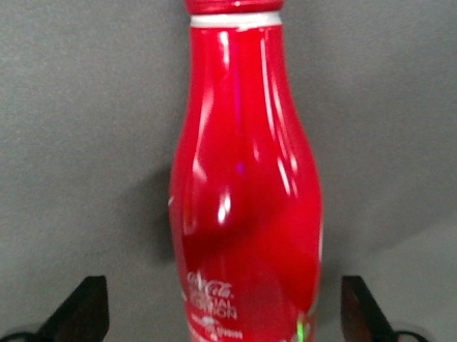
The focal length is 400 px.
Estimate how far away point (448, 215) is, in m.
0.172
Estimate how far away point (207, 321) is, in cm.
12.7
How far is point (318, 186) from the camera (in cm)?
13.1
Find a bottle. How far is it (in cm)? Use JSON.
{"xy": [244, 190], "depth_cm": 11.4}
